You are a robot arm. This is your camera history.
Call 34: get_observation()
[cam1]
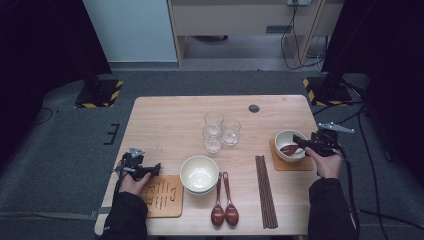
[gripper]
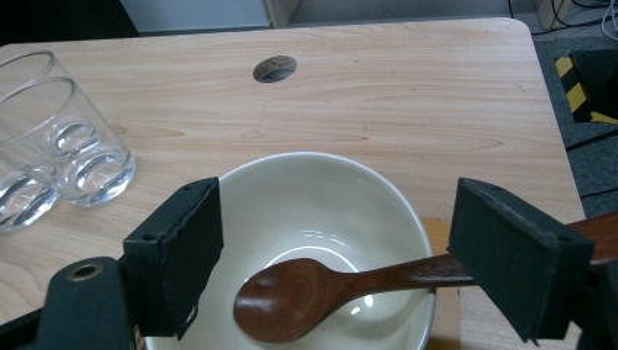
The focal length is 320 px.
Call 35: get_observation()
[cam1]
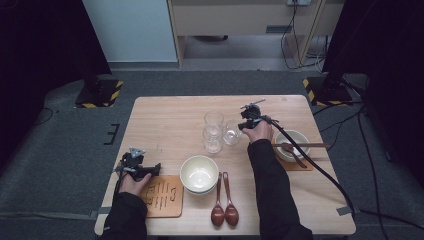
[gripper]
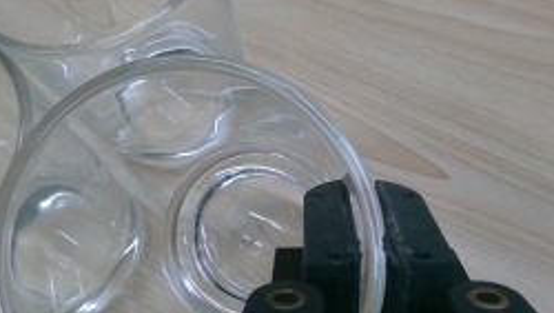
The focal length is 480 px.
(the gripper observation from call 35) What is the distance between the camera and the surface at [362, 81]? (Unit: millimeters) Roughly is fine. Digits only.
209

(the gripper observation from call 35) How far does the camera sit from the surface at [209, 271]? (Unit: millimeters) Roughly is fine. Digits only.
174

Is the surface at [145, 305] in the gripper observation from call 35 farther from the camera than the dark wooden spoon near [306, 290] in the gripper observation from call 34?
Yes.

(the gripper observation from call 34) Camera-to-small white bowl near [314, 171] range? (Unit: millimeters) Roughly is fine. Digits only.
169

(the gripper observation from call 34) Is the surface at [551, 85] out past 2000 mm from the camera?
No.

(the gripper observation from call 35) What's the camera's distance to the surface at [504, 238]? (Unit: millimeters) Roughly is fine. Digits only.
172

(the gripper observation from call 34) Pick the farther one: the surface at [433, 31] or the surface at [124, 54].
surface at [124, 54]

